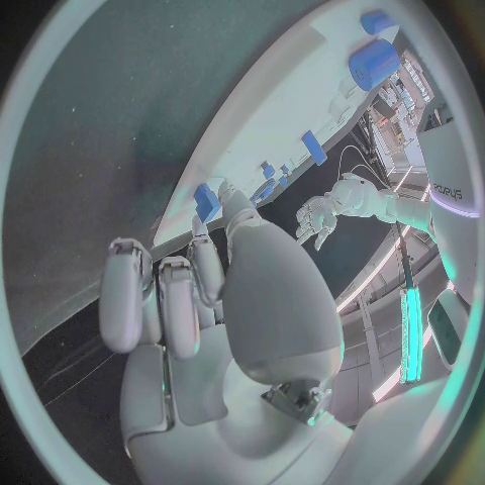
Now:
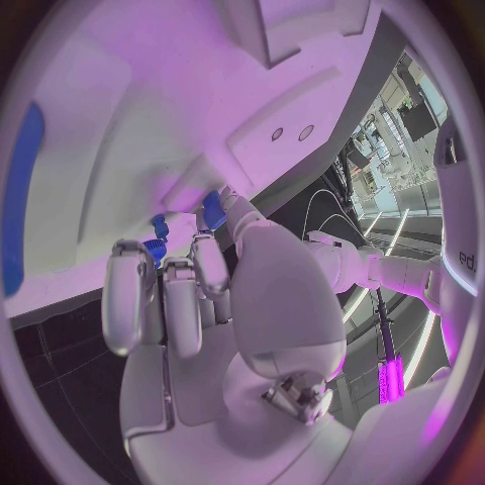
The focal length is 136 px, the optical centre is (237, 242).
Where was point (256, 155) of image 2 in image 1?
[322, 136]
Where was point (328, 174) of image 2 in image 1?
[355, 130]
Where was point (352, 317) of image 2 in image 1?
[381, 272]
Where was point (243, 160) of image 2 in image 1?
[318, 139]
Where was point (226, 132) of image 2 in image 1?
[317, 131]
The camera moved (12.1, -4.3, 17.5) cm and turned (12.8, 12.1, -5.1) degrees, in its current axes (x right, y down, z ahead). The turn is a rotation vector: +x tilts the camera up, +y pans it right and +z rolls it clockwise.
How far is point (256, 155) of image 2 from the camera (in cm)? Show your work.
Same point in image 1: (322, 136)
Lens distortion: too large to triangulate
Depth by eye ~ 11.7 cm
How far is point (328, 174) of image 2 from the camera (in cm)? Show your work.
Same point in image 1: (355, 130)
Lens distortion: too large to triangulate
Depth by eye ~ 62.2 cm
